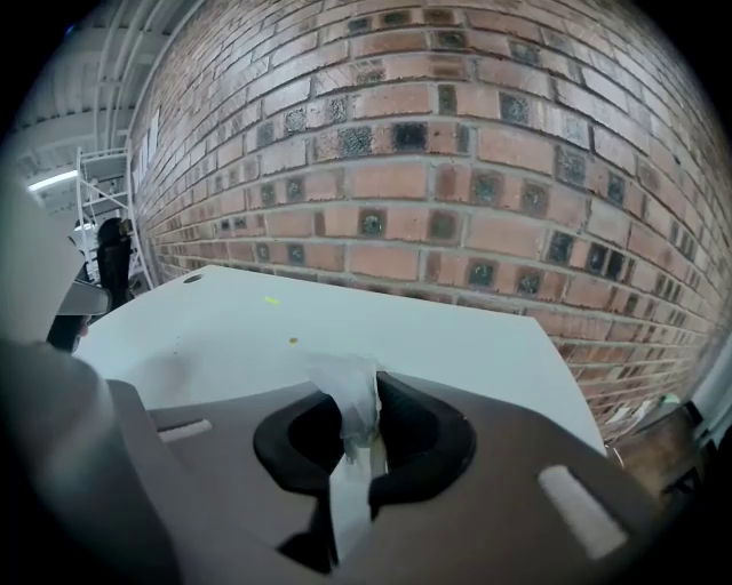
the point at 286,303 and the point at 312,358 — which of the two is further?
the point at 286,303

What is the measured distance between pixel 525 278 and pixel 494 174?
15.3 cm

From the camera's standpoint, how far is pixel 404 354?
165 millimetres

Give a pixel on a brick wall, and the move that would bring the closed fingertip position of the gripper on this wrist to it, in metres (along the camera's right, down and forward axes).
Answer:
(458, 170), offset (0.123, -0.205, 0.075)

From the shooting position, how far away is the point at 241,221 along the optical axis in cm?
33.3

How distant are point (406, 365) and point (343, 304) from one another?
5.15 inches

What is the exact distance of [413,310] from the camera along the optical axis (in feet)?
0.781

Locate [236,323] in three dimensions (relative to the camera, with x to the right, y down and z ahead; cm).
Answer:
(-17.6, 4.7, 19.6)

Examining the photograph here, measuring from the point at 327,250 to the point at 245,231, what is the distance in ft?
0.753

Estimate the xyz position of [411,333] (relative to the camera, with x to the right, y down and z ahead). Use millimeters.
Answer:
(51, 52, 195)

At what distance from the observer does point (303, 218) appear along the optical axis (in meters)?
0.281

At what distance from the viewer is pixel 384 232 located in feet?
0.815

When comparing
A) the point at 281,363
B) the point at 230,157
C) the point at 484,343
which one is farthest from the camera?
the point at 230,157

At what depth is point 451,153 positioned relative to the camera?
0.573 feet

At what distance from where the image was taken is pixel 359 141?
202 millimetres

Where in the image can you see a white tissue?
(350, 403)

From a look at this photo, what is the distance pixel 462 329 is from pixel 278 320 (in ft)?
0.775

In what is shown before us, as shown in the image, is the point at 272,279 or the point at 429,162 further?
the point at 272,279

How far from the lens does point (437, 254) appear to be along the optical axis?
236mm
